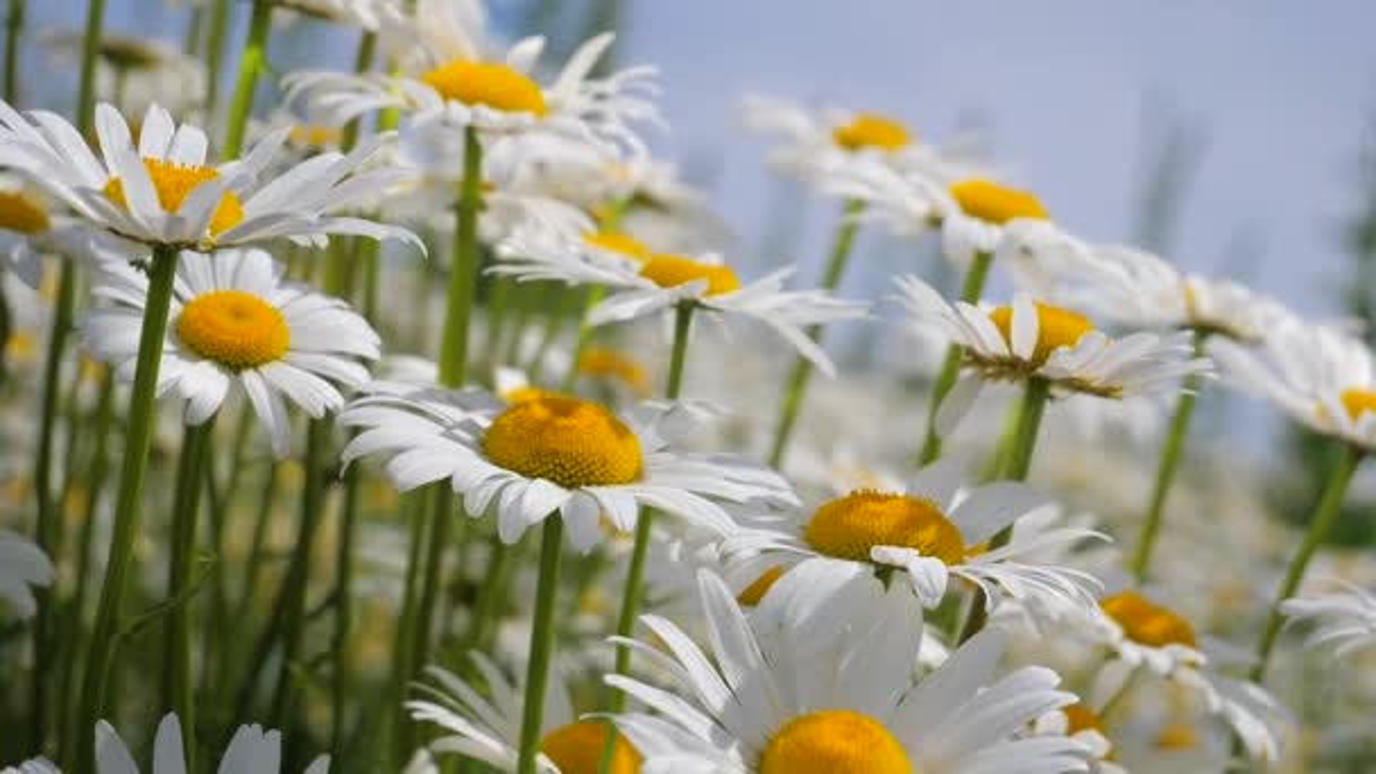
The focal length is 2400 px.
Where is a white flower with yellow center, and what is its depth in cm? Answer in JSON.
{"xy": [553, 460], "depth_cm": 31.1}
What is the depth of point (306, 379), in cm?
32.6
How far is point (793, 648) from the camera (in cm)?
30.1
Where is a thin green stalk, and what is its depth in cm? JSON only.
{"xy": [48, 499], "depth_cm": 39.4}
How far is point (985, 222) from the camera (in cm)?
40.6
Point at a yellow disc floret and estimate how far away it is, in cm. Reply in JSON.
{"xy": [883, 526], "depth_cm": 31.0}
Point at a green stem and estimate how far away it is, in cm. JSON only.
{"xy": [815, 333], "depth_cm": 47.8}
